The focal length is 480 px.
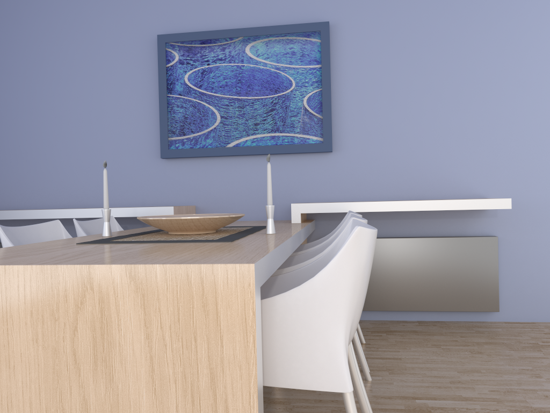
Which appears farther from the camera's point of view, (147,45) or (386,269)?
(147,45)

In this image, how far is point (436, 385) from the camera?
7.15 ft

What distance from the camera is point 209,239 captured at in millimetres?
1818

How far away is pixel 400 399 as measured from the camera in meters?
2.04

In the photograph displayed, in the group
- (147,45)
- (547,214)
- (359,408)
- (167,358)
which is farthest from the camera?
(147,45)

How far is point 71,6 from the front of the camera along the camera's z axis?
3653 millimetres

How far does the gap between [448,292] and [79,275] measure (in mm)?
2663

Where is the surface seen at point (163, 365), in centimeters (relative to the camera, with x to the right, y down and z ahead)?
(-27, 38, 113)

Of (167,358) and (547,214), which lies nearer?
(167,358)

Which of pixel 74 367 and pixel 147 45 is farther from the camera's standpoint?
pixel 147 45

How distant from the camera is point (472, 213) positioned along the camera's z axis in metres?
3.26

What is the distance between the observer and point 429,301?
323cm

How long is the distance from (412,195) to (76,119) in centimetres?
258

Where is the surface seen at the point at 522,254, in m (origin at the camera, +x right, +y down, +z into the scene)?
(1.67, 0.32, 3.22)

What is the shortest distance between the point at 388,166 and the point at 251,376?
2478 millimetres

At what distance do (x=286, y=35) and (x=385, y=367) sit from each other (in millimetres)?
2275

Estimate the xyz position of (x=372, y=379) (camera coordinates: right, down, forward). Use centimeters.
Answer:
(46, 82, 227)

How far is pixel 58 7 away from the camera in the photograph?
367cm

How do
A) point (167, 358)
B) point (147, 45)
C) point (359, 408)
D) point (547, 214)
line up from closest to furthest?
point (167, 358), point (359, 408), point (547, 214), point (147, 45)

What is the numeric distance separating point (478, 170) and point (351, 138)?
0.89 meters

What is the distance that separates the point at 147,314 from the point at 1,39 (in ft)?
11.7

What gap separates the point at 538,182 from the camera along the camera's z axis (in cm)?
319

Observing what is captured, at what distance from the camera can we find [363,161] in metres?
3.36
